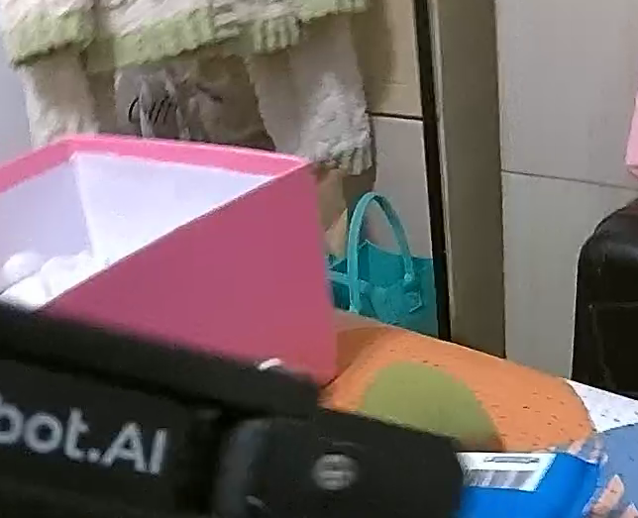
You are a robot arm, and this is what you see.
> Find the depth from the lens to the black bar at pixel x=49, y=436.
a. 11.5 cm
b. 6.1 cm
b
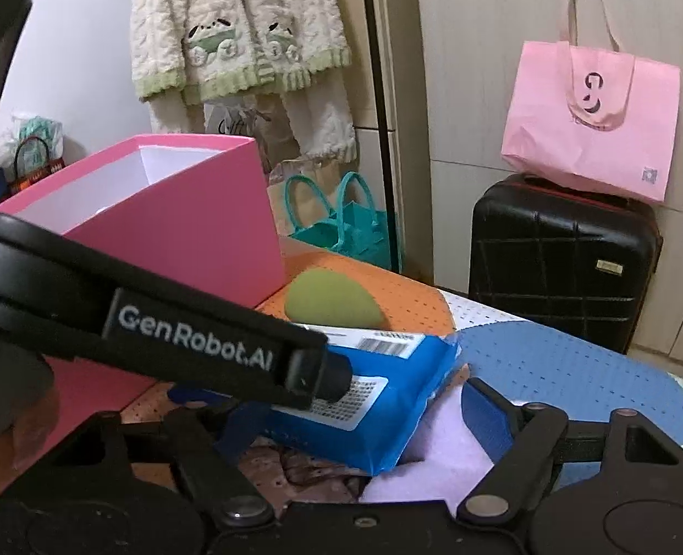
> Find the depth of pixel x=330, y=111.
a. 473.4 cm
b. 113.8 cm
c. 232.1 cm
b
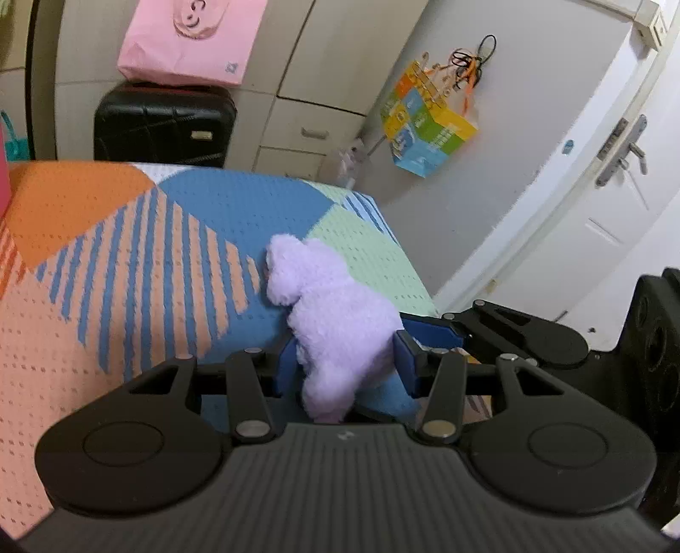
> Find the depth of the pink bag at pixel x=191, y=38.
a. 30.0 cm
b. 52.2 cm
b
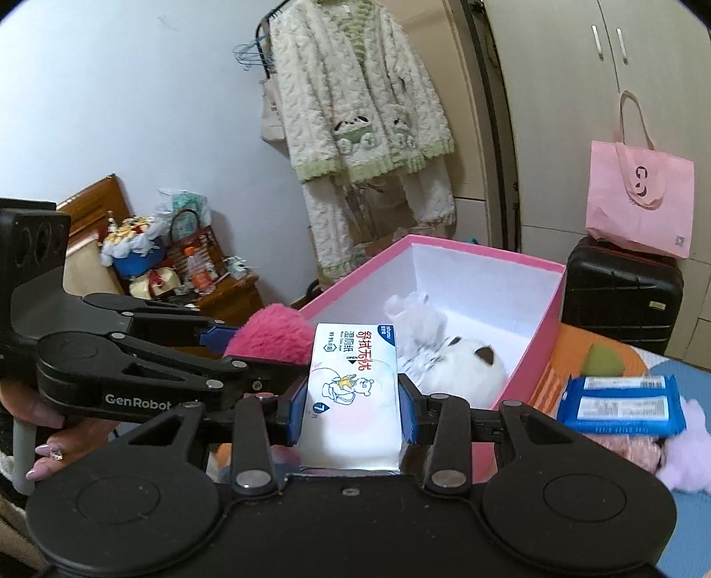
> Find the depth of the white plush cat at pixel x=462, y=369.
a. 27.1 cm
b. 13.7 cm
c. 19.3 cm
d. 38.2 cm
a
